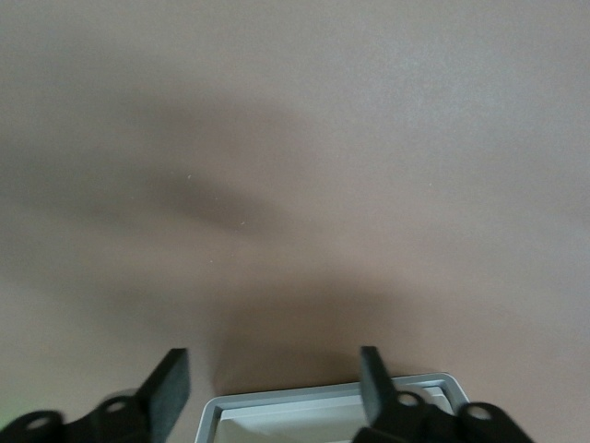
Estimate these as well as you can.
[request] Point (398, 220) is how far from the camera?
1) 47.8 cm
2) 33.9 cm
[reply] 2)
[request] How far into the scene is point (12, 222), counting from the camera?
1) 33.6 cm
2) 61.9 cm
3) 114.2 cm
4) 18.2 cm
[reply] 1)
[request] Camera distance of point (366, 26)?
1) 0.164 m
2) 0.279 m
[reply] 2)
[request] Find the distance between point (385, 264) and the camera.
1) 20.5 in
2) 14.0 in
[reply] 2)
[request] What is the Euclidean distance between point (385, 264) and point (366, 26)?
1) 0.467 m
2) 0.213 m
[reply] 2)
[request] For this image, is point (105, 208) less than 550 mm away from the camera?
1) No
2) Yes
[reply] 2)
